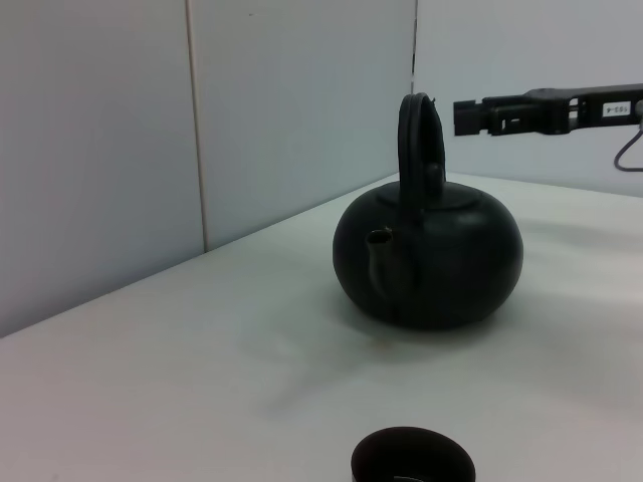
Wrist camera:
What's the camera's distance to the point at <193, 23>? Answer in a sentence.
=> Seen from the camera, the point at <193, 23> lies at a depth of 51.2 centimetres.
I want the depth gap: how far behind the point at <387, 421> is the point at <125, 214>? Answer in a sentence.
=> The point at <125, 214> is farther from the camera than the point at <387, 421> by 16.8 centimetres.
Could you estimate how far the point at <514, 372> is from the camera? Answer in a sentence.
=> The distance from the camera to the point at <514, 372> is 37.4 centimetres.
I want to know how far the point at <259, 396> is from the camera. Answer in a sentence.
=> Looking through the camera, the point at <259, 396> is about 35.5 centimetres away.
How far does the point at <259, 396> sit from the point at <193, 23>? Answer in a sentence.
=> The vector from the point at <193, 23> to the point at <259, 396> has a length of 32.1 centimetres.
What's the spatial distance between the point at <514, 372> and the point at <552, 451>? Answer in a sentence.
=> The distance of the point at <514, 372> from the point at <552, 451> is about 7.2 centimetres.
